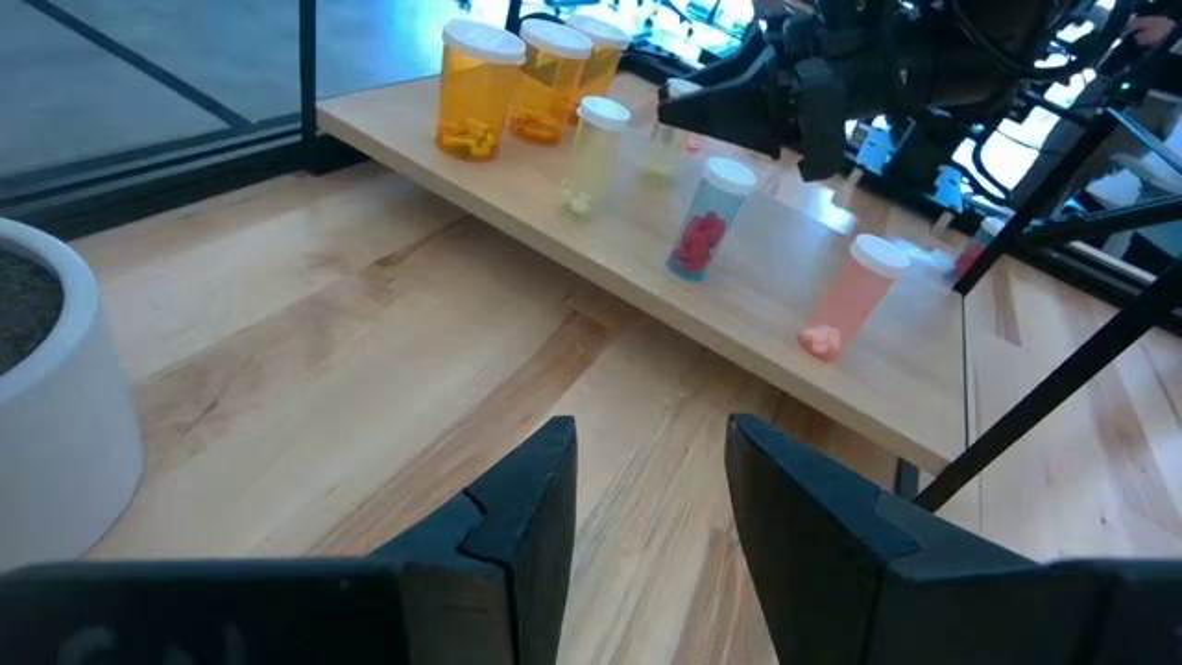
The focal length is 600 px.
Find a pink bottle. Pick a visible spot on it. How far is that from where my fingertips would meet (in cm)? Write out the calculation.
Where the fingertips would meet: pixel (651, 442), depth ≈ 11.0 cm
Pink bottle: pixel (876, 265), depth ≈ 26.6 cm
Forward = object depth − fingertip depth = 26.6 − 11.0 = 15.6 cm
Right of the fingertips ≈ 11.5 cm
Down from the fingertips ≈ -5.2 cm
Total distance = √(forward² + right² + down²) = √(15.6² + 11.5² + (-5.2)²) = 20.1 cm
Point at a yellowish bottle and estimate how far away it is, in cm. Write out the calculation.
Pixel: (604, 117)
Edges: (576, 212), (608, 98)
Size in pixels = √((608 − 576)² + (212 − 98)²) = 118 px
True size ≈ 6.2 cm
Depth = focal length × true size / size in pixels = 600 × 6.2 / 118 = 31.5 cm
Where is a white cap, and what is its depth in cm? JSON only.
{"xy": [473, 37], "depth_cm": 31.3}
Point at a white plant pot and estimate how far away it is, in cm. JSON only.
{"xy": [71, 449], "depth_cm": 16.0}
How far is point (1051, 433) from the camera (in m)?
0.406
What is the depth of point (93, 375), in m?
0.162
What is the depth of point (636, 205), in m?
0.366
